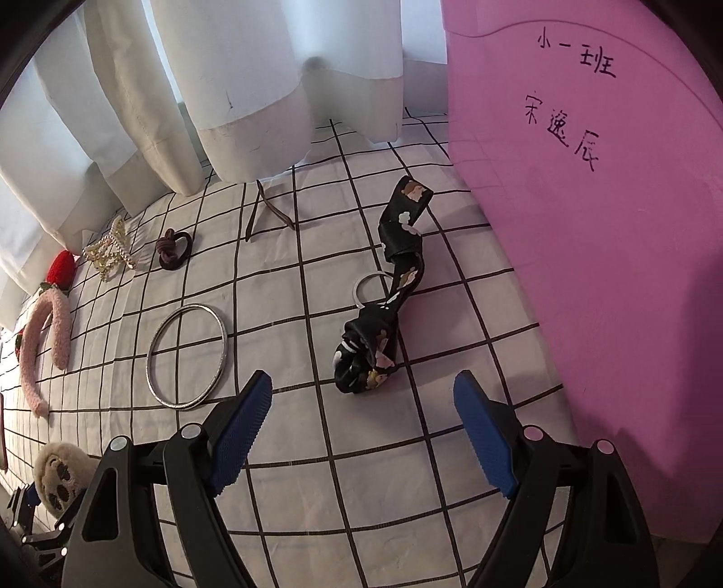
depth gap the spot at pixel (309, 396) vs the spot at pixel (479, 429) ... 5.0 centimeters
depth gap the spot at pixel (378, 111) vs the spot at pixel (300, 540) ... 10.1 centimeters
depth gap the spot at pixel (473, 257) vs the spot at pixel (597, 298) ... 8.5 centimeters
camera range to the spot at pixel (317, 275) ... 16.8 centimeters
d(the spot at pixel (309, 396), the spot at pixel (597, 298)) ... 13.9 centimeters
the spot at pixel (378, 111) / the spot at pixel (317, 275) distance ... 16.2 centimeters
